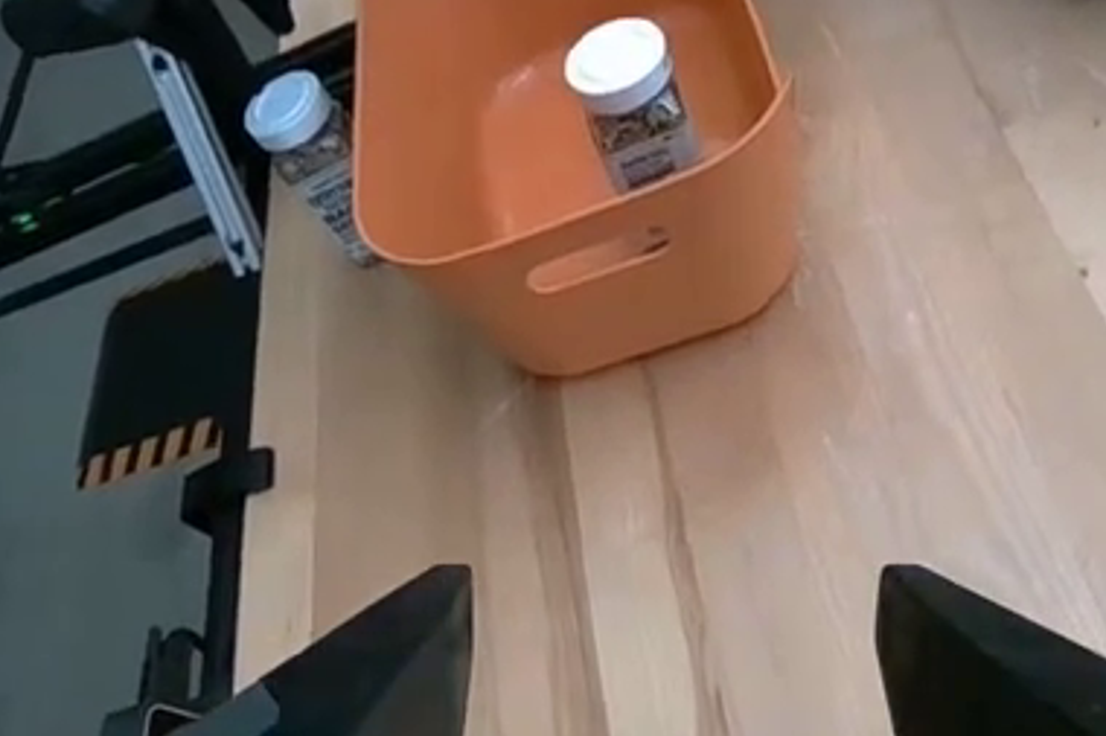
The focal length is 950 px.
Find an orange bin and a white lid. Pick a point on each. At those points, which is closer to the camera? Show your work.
Orange bin: at (507, 187), depth ≈ 54.0 cm
White lid: at (618, 68), depth ≈ 39.3 cm
Comparison: 39.3 < 54.0
Closer: white lid
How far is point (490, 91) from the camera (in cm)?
57.5
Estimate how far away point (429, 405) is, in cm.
48.9
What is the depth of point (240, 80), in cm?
62.0
